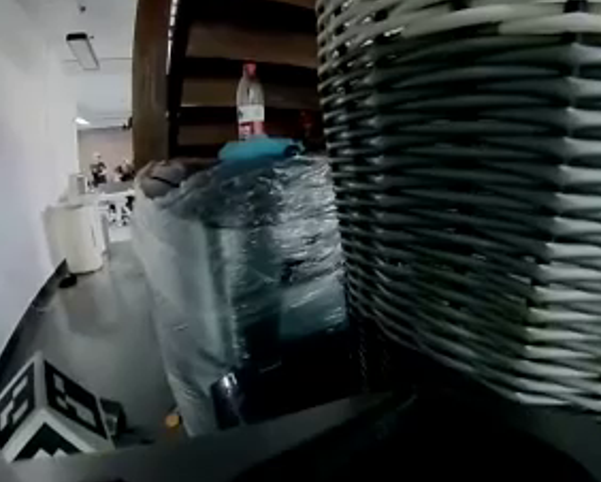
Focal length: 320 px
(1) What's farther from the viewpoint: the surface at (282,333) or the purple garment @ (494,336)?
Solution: no purple garment visible
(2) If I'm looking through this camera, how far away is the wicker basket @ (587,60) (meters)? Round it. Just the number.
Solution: 0.05
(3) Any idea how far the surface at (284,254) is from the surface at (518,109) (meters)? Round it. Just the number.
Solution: 0.64
